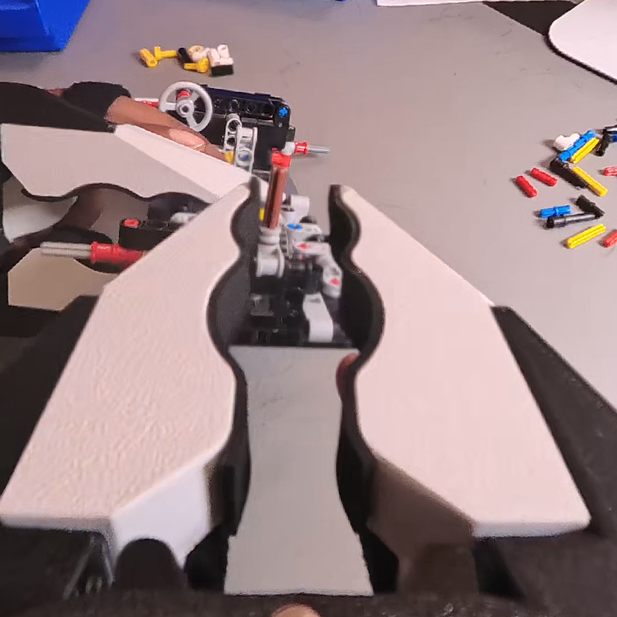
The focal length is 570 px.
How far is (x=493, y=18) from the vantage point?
411mm

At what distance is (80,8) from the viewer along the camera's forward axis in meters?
0.447

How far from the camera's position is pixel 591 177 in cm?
32.2

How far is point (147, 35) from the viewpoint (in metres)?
0.431

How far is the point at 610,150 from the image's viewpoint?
33.7 centimetres

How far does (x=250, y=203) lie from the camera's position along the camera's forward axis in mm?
123

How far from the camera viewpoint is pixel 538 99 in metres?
0.364

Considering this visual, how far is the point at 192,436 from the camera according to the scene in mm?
74

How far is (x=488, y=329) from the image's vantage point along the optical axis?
91 millimetres
